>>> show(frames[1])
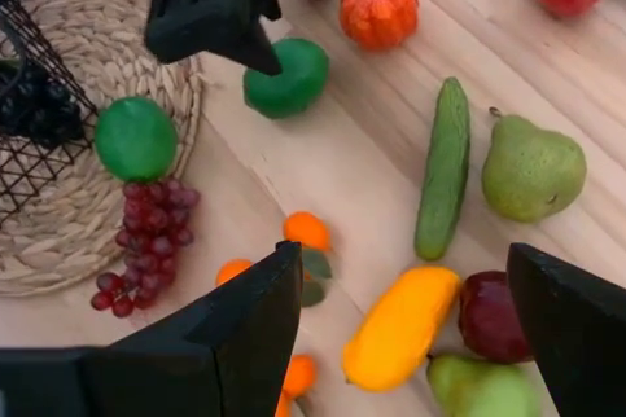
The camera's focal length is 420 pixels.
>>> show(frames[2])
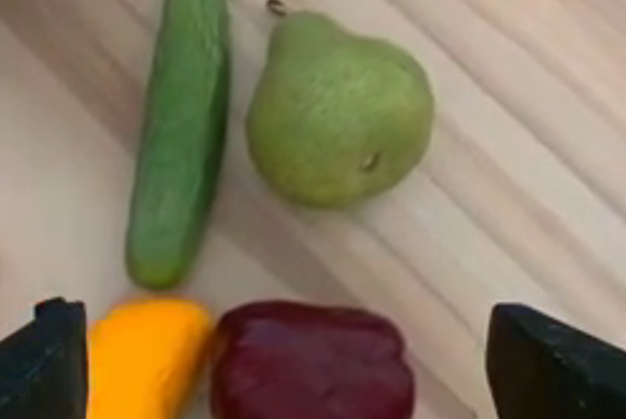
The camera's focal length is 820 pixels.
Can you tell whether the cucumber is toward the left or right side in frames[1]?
right
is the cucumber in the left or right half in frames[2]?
left
